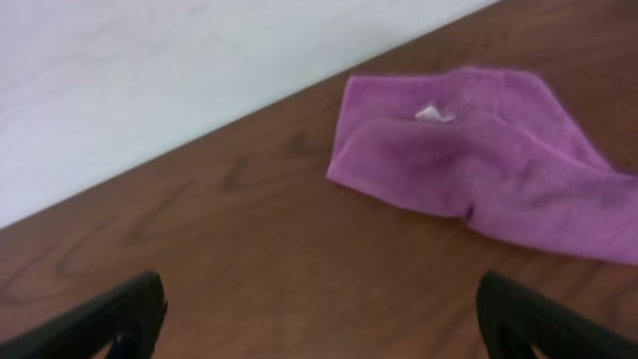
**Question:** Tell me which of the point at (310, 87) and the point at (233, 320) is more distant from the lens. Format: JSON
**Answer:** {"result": "point at (310, 87)"}

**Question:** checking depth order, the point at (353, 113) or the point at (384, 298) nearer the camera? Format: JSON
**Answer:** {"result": "point at (384, 298)"}

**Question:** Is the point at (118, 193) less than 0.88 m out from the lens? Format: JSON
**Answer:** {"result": true}

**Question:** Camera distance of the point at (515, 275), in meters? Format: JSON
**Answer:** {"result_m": 0.263}

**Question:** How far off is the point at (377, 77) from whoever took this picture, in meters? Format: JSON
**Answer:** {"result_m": 0.378}

